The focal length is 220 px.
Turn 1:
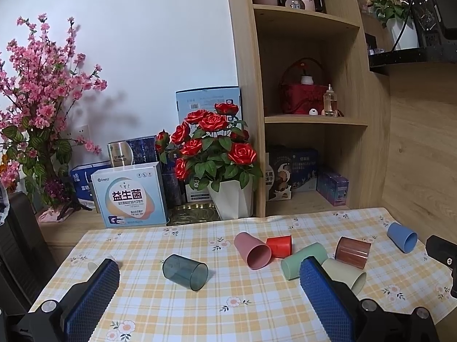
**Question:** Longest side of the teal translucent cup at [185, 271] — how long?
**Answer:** Approximately 11.7 cm.

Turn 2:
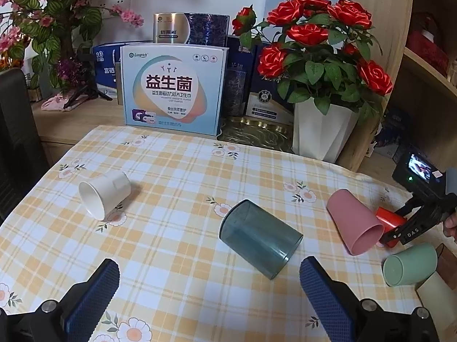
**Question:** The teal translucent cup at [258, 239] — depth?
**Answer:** It's about 25.1 cm away.

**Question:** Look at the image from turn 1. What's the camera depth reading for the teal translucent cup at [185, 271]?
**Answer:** Looks like 47.6 cm.

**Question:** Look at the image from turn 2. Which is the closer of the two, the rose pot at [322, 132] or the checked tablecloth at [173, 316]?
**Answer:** The checked tablecloth is closer to the camera.

